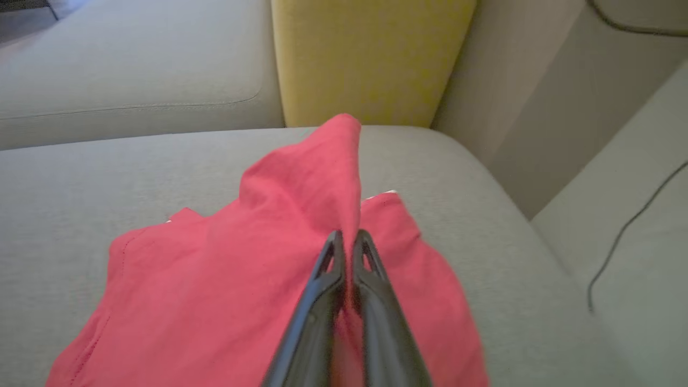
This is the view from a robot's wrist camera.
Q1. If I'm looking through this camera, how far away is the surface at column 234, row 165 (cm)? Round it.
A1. 33 centimeters

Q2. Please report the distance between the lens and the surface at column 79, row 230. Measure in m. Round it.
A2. 0.26 meters

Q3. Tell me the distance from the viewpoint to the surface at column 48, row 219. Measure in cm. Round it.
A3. 27 centimeters

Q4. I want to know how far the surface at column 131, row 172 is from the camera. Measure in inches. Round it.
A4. 13 inches

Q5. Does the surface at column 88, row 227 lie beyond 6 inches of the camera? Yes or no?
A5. Yes

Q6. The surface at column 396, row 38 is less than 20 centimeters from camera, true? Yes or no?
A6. No

